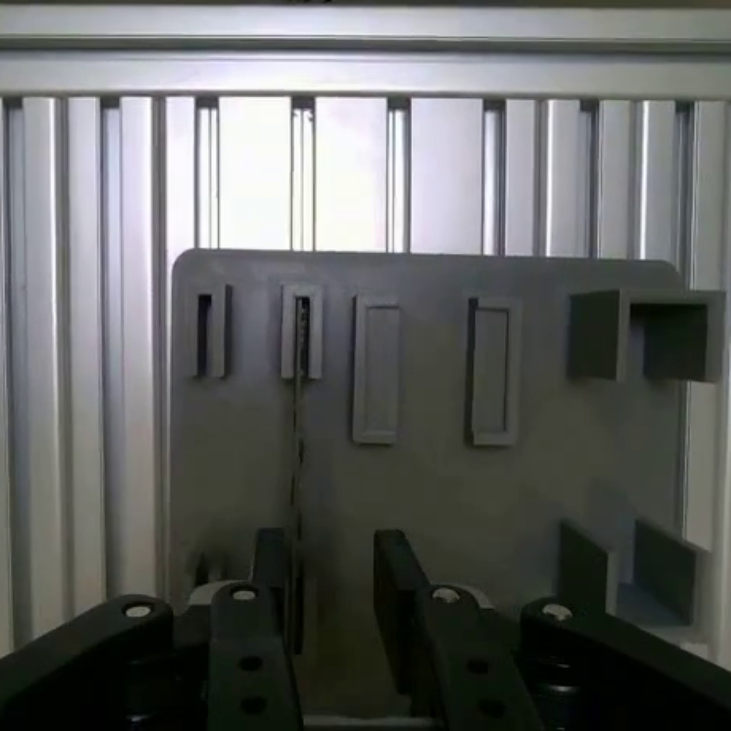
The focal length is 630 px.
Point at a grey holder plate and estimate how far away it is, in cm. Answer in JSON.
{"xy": [487, 409], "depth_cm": 24.8}
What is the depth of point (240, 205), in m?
0.26
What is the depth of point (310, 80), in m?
0.26
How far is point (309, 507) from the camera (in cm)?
25.6
